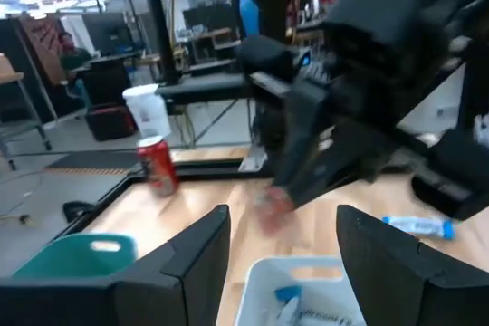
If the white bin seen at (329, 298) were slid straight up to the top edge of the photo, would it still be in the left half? No
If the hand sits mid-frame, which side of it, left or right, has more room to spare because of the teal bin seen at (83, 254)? Right
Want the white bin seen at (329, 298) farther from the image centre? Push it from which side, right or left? Left
